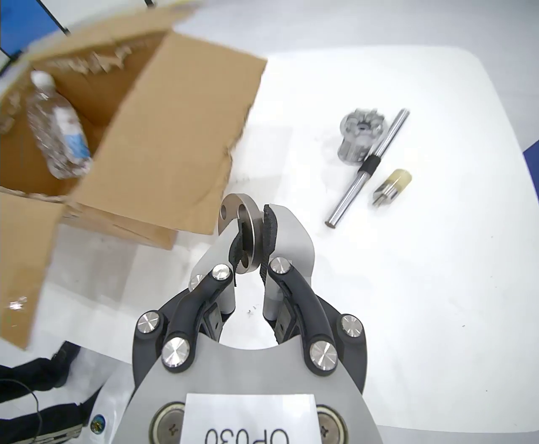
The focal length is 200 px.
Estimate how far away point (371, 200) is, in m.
0.272
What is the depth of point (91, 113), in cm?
39.1
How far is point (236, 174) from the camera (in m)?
0.334
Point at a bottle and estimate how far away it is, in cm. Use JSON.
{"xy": [59, 129], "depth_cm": 33.2}
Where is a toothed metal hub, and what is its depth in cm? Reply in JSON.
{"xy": [359, 134], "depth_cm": 25.3}
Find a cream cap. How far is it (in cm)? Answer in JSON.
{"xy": [390, 187], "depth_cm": 25.0}
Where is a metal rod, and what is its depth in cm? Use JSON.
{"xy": [370, 165], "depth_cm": 27.1}
